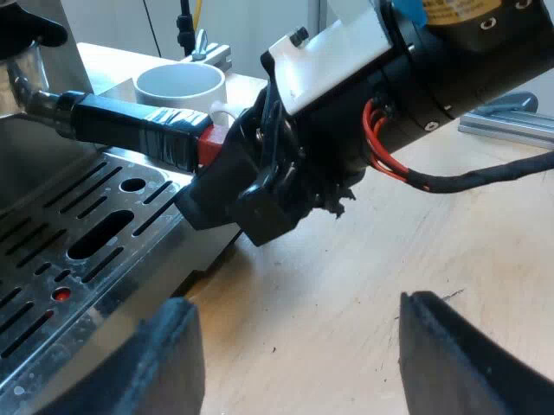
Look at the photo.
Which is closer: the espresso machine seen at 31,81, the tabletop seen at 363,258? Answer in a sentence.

The espresso machine is closer to the camera.

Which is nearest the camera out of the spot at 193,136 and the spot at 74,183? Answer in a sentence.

Pretty sure it's the spot at 193,136.

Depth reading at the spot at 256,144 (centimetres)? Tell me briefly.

Looks like 25.5 cm.

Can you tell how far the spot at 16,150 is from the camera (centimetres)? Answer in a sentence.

Its depth is about 37.4 cm.

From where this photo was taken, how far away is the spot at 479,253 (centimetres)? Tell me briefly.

Approximately 42.4 cm.

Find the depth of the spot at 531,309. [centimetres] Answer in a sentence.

The spot at 531,309 sits about 37.5 cm away.

